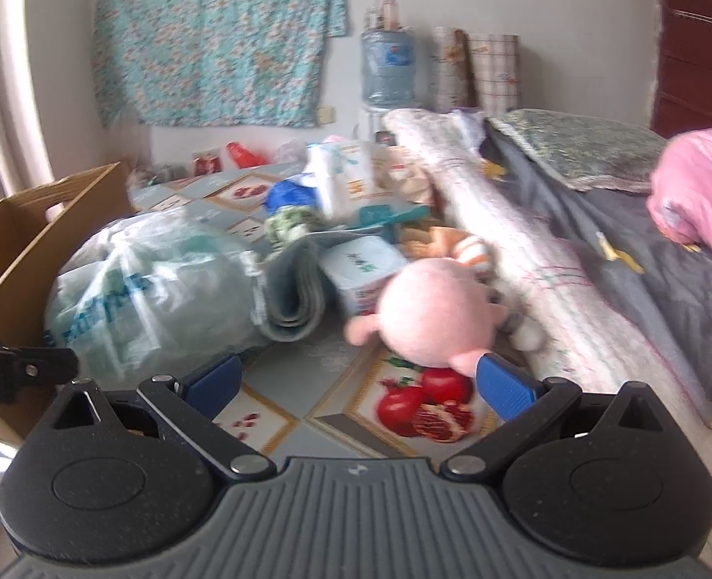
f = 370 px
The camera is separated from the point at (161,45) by 140 cm.
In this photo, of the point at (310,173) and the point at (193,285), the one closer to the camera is the point at (193,285).
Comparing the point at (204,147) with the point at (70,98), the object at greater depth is the point at (204,147).
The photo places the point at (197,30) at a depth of 140 cm.
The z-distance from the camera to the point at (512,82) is 152 cm.
